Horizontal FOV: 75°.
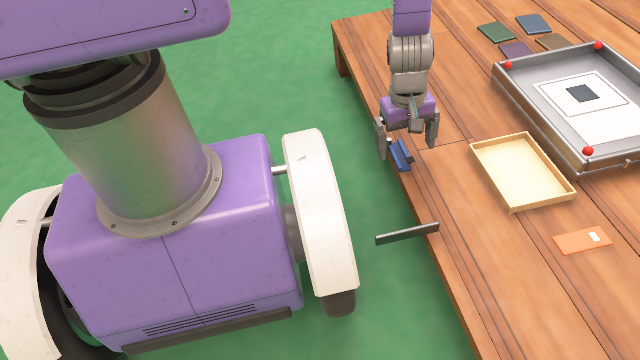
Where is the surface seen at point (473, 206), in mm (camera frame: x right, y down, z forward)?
(297, 51, 813)

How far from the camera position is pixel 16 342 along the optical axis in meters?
0.610

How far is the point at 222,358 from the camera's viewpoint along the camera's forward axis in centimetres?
83.5

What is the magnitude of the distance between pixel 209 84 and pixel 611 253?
127.1 centimetres

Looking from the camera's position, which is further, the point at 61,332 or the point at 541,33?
the point at 541,33

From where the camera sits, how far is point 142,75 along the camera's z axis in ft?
1.593

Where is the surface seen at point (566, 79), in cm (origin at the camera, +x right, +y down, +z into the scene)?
(57.9, -23.6, 98.5)

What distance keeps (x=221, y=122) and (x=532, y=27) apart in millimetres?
960

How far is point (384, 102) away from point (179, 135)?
1.282 ft

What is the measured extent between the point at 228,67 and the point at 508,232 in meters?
1.162

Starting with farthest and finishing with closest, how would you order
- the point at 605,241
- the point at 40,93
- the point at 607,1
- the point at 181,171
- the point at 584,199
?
the point at 607,1, the point at 584,199, the point at 605,241, the point at 181,171, the point at 40,93

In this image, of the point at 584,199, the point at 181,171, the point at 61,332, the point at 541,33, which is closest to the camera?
the point at 181,171

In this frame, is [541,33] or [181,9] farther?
[541,33]

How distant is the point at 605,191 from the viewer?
2.622 feet

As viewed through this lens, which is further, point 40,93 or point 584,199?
point 584,199

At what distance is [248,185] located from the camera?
2.075 feet

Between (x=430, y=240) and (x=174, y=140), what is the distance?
483 mm

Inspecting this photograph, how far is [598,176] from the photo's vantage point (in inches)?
32.46

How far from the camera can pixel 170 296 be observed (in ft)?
2.152

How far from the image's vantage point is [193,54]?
164.7 centimetres

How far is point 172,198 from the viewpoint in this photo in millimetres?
579

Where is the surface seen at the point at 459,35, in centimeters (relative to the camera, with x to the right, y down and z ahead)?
(40.4, -41.8, 121.3)

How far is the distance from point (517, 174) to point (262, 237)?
1.772 feet
